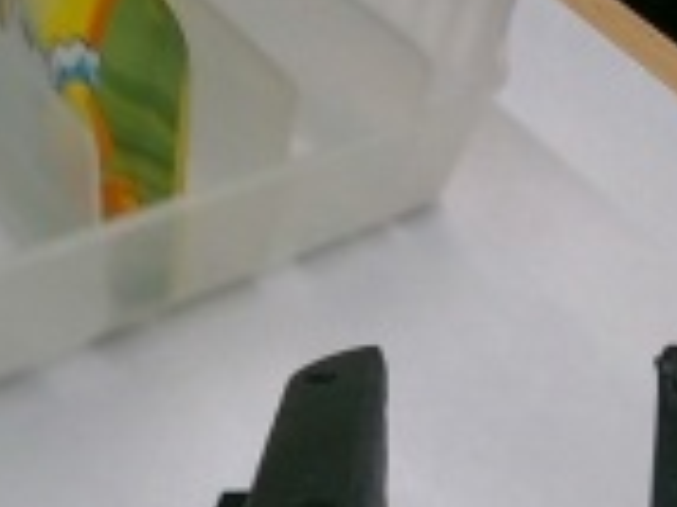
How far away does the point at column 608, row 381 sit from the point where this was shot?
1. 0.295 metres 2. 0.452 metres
1
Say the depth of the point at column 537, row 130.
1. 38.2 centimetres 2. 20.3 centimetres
1
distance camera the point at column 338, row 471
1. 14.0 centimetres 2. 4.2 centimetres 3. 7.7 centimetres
3
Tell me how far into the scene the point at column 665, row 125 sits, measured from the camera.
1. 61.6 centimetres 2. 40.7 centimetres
2
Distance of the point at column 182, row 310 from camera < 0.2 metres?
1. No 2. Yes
1
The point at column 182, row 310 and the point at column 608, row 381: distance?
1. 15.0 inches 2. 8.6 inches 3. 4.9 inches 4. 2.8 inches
3
